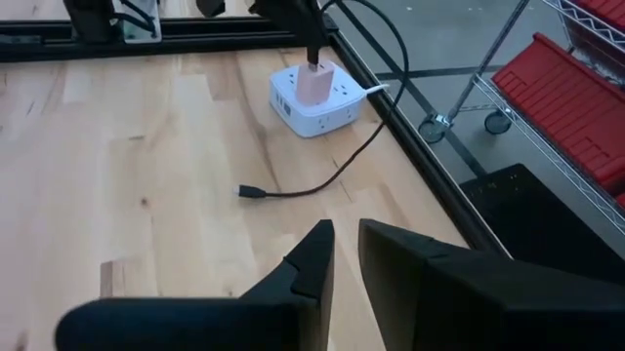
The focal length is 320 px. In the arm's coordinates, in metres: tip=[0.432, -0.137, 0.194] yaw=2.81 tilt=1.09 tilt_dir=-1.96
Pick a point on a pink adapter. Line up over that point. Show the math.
Pink adapter: at (313, 84)
Where the gripper would land: below the image
Offset right in the image: about 0.003 m
Offset up in the image: about 0.274 m
Image right, in the arm's axes = (cos(yaw), sin(yaw)) = (cos(2.81), sin(2.81)) = (-0.946, 0.326)
Image up, in the arm's axes = (-sin(yaw), cos(yaw)) = (-0.326, -0.946)
Move = offset right * image right + offset up * image up = 0.003 * (-0.946, 0.326) + 0.274 * (-0.326, -0.946) = (-0.092, -0.258) m
Target = tip + move = (0.432, -0.137) + (-0.092, -0.258) = (0.340, -0.395) m
Length of the move = sqrt((-0.092)^2 + (-0.258)^2) = 0.274 m
Lined up before the move (within 0.02 m)? 0.274 >= 0.02, so no
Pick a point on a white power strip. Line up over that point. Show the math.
White power strip: at (317, 107)
Where the gripper would land: below the image
Offset right in the image: about 0.011 m
Offset up in the image: about 0.268 m
Image right, in the arm's axes = (cos(yaw), sin(yaw)) = (cos(2.81), sin(2.81)) = (-0.946, 0.326)
Image up, in the arm's axes = (-sin(yaw), cos(yaw)) = (-0.326, -0.946)
Move = offset right * image right + offset up * image up = 0.011 * (-0.946, 0.326) + 0.268 * (-0.326, -0.946) = (-0.098, -0.250) m
Target = tip + move = (0.432, -0.137) + (-0.098, -0.250) = (0.334, -0.387) m
Length of the move = sqrt((-0.098)^2 + (-0.250)^2) = 0.269 m
Lined up before the move (within 0.02 m)? 0.269 >= 0.02, so no
